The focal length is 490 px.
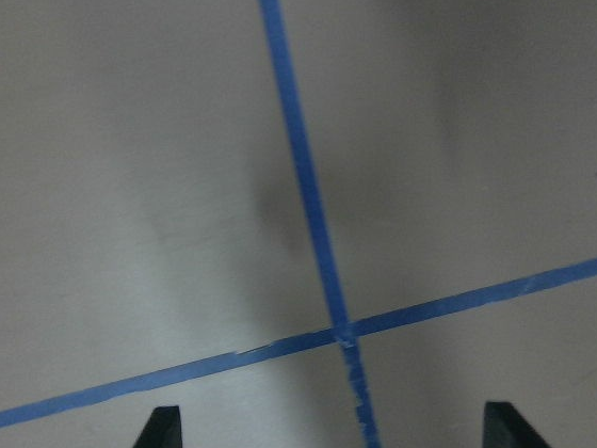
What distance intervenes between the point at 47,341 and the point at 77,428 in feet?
0.186

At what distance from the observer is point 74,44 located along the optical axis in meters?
0.257

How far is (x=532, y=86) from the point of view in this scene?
26.1 centimetres

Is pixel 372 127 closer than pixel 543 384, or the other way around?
pixel 372 127

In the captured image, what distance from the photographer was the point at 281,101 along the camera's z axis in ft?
0.859

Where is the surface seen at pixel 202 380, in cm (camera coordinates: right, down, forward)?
(-5.7, 9.2, 28.7)

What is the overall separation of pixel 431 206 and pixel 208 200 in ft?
0.399

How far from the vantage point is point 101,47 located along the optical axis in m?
0.257

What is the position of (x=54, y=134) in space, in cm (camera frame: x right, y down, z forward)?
(-13.1, -4.8, 26.4)

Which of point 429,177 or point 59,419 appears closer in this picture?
point 429,177

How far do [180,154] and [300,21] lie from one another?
0.303 ft

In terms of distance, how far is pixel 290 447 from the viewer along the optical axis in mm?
294

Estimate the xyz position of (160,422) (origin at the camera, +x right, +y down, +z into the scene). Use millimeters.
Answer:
(-37, 54, 131)

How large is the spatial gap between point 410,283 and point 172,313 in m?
0.137

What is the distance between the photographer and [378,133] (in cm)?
26.5

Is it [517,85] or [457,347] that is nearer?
[517,85]

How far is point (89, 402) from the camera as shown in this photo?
0.290 meters

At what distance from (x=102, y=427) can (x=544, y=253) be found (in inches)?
10.84

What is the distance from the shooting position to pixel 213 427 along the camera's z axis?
0.959ft

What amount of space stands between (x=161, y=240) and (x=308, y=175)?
0.089 m

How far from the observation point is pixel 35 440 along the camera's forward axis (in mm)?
294
